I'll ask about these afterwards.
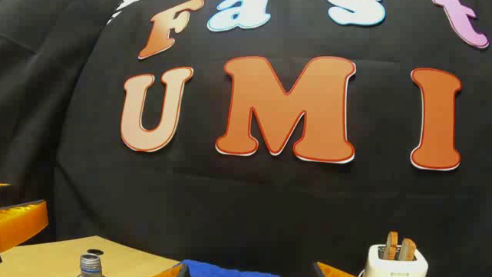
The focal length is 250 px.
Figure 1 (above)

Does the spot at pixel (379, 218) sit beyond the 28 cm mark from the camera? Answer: Yep
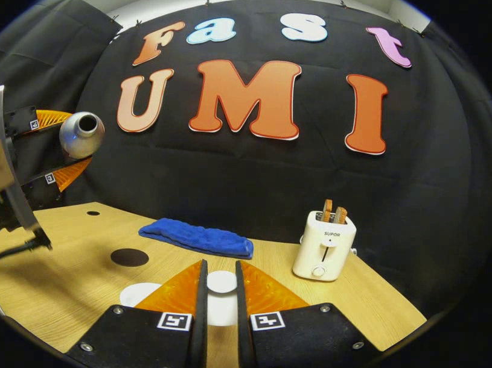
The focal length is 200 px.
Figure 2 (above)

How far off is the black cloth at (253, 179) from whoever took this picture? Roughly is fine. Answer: 60 cm
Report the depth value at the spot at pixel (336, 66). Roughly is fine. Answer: 47 cm
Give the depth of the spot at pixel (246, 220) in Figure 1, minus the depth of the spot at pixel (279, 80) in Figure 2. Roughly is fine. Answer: 9 cm
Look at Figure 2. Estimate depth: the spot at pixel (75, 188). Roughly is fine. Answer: 75 cm
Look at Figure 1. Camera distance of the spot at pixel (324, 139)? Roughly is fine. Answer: 57 cm
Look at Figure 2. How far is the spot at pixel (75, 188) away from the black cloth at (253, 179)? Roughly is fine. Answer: 97 cm
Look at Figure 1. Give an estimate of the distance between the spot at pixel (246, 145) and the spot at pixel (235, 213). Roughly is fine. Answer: 21 cm
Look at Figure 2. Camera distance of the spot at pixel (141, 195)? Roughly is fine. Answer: 68 cm
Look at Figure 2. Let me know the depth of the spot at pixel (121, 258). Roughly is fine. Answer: 37 cm
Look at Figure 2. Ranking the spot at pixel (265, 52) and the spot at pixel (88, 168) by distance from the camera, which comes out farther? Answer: The spot at pixel (88, 168)
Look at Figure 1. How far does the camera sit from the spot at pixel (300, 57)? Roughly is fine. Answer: 63 cm
